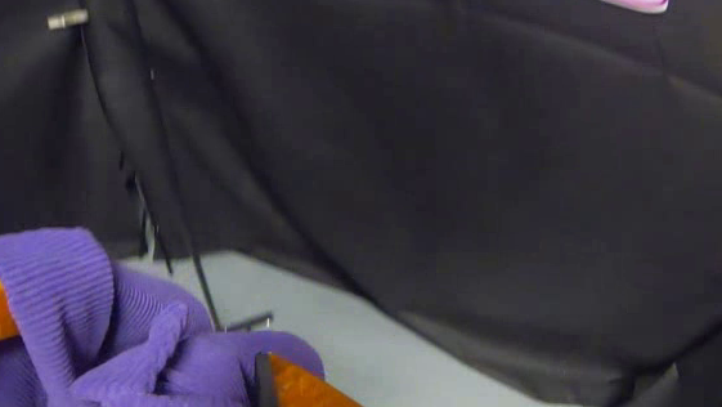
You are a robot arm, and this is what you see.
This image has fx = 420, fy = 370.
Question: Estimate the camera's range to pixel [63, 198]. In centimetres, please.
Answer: 100.5

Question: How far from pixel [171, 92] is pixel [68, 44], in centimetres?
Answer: 32.6

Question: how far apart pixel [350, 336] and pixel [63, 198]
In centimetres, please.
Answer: 97.9

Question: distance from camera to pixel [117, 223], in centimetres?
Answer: 122.0

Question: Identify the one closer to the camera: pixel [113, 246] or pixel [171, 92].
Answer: pixel [171, 92]

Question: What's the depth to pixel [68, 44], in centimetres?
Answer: 78.2

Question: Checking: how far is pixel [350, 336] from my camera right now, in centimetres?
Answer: 110.8

